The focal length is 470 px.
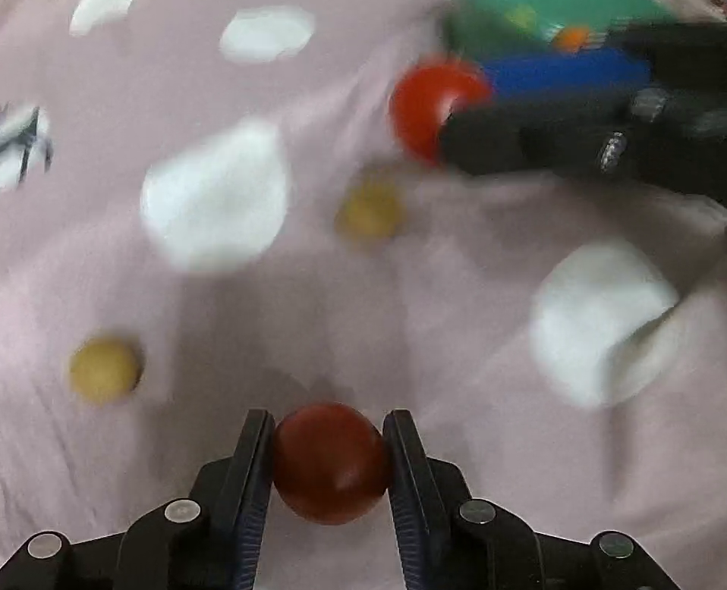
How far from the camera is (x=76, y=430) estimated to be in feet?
0.489

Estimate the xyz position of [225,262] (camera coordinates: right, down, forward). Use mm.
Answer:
(-59, -14, 194)

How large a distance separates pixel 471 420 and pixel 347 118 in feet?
0.485

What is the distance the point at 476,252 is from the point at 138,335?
14.6 centimetres

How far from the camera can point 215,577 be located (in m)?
0.063

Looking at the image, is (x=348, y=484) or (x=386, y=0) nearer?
(x=348, y=484)

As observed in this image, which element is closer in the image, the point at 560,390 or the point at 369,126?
the point at 560,390

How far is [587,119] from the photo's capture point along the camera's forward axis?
8.2 cm

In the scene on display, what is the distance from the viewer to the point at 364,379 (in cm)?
17.3

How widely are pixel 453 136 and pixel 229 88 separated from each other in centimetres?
20.7

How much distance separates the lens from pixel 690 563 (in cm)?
13.2

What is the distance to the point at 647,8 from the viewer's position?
26.1cm

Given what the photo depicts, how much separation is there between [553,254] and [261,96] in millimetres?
184

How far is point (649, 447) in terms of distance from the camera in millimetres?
157

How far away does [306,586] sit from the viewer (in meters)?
0.133

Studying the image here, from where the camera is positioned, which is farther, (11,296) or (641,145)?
(11,296)

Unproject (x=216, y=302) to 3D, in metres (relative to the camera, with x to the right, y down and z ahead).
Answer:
(-0.060, 0.003, 0.185)
